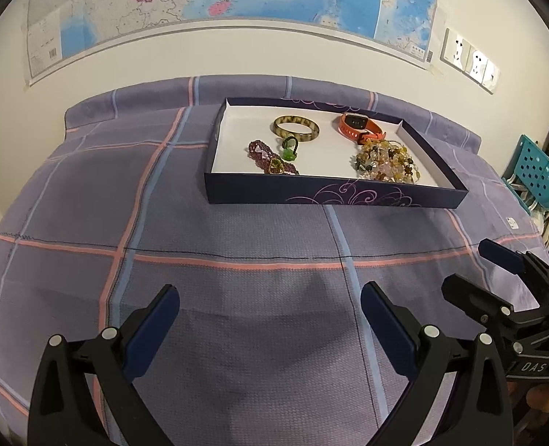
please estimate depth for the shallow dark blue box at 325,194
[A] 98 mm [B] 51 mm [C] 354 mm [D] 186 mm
D
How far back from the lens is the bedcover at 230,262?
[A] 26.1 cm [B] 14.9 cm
B
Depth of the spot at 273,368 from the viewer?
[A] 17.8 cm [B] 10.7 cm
B
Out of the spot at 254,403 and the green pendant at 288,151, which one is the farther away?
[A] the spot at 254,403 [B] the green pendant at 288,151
B
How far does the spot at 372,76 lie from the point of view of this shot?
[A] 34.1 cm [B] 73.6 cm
A
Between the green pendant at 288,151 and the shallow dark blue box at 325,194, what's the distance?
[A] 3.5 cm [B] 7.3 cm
B
